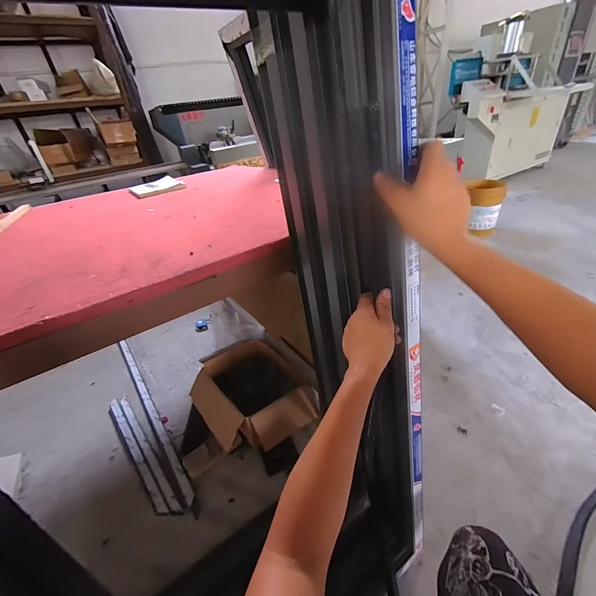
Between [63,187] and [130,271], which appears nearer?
[130,271]

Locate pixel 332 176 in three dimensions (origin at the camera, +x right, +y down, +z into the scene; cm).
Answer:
(5.3, -18.9, 45.4)

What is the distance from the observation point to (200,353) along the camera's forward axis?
154.6 cm

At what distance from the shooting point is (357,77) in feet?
1.137

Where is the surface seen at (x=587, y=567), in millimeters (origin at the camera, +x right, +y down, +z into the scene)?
(680, 634, 688)

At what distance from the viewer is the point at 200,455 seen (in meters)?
0.987

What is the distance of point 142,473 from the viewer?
1.014 m

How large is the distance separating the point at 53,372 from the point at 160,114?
193.0 centimetres

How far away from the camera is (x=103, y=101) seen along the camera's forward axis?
7.021ft

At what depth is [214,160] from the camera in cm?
198.2

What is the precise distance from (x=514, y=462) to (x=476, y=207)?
2.027 meters

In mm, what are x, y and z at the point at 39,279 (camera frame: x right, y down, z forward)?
(-498, -36, 563)

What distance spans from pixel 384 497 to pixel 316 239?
0.618 metres

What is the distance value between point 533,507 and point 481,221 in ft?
7.010

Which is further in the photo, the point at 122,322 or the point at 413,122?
the point at 122,322

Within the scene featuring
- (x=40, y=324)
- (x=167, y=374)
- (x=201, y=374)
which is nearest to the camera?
(x=40, y=324)

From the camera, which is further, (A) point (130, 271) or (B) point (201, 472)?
(B) point (201, 472)

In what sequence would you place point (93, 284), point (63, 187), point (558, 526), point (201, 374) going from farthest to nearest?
point (63, 187), point (201, 374), point (558, 526), point (93, 284)

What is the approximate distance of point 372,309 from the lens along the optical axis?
41.2 centimetres

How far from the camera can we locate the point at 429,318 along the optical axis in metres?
1.497

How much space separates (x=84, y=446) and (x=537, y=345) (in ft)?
4.729

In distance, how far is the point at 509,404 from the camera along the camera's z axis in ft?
3.509

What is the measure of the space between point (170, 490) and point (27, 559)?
29.32 inches
